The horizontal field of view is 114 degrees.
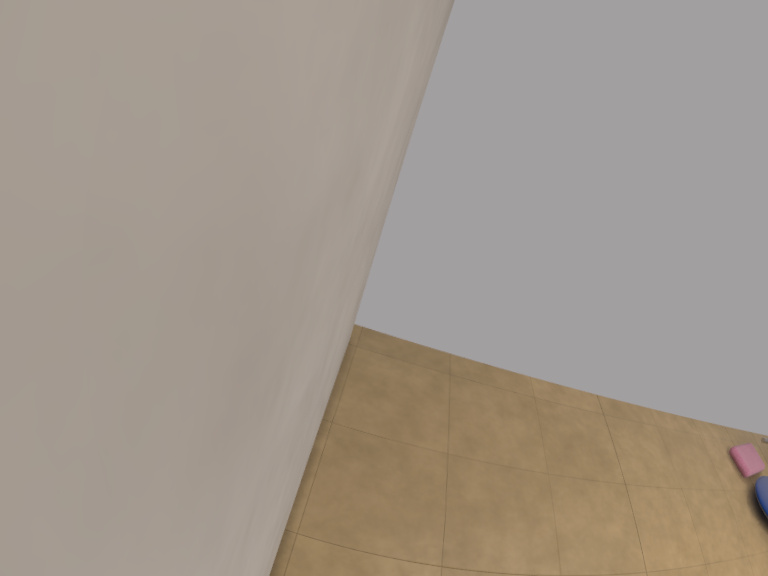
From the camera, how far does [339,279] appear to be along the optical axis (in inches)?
23.94

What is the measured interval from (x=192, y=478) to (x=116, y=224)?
0.147 metres

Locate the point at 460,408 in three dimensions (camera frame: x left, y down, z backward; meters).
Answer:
(-0.431, 0.679, -2.069)

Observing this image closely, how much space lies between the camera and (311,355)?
1.779 feet

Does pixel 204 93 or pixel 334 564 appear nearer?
pixel 204 93

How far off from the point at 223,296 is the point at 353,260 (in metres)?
0.614

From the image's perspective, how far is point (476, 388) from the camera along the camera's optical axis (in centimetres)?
224.2

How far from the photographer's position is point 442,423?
1944mm

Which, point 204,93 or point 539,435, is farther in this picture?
point 539,435

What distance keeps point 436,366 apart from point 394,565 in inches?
50.05

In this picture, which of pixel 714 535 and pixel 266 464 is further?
pixel 714 535

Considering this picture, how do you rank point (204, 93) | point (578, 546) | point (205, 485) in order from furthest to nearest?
point (578, 546) > point (205, 485) > point (204, 93)

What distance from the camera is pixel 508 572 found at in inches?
50.35

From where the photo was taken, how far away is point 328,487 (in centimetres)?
147.0

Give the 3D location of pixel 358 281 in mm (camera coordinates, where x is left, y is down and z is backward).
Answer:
(81, -21, -1214)

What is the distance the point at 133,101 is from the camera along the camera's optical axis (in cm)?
6.1

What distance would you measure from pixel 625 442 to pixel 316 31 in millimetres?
2836

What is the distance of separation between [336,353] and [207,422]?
3.578 ft

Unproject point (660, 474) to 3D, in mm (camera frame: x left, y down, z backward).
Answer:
(-1862, 1256, -1908)

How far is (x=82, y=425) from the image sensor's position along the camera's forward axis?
0.071 meters

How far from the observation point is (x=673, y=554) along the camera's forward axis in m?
1.380

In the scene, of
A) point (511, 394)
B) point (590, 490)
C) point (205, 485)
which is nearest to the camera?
point (205, 485)

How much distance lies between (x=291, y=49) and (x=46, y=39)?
4.30 inches
